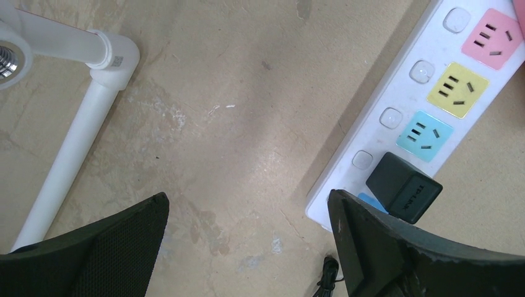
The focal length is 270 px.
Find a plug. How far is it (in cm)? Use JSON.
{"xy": [405, 190], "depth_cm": 18.1}
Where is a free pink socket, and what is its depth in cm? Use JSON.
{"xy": [494, 39], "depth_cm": 19.5}
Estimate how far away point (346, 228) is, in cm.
11.5
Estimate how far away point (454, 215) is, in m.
0.26
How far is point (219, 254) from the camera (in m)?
0.31
